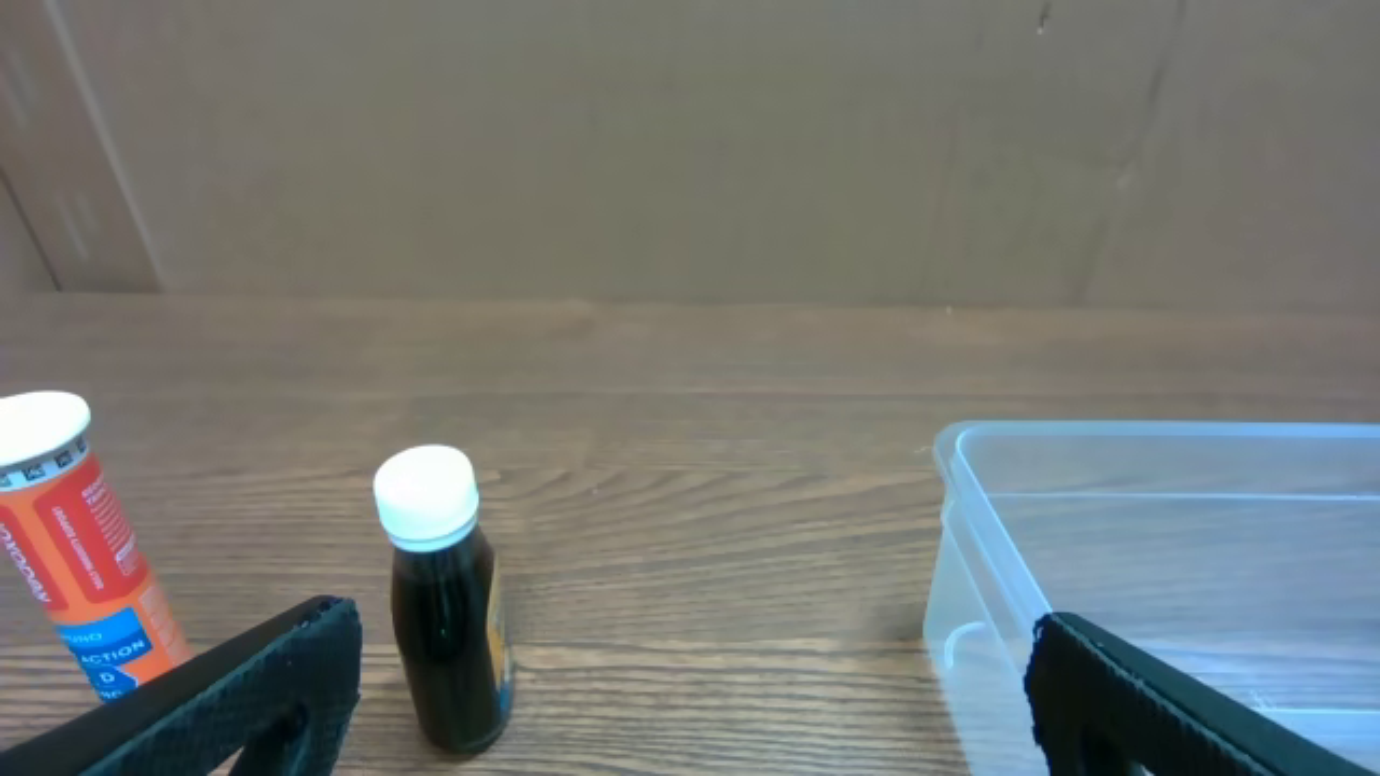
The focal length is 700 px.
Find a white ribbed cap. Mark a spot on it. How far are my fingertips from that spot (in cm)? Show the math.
Where the fingertips would meet: pixel (687, 637), depth ≈ 9.5 cm
White ribbed cap: pixel (423, 481), depth ≈ 21.4 cm
Forward = object depth − fingertip depth = 21.4 − 9.5 = 11.9 cm
Right of the fingertips ≈ -8.2 cm
Down from the fingertips ≈ -0.6 cm
Straight-line distance = √(forward² + right² + down²) = √(11.9² + (-8.2)² + (-0.6)²) = 14.5 cm
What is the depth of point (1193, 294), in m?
0.623
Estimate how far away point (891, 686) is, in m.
0.282
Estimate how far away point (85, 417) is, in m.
0.200
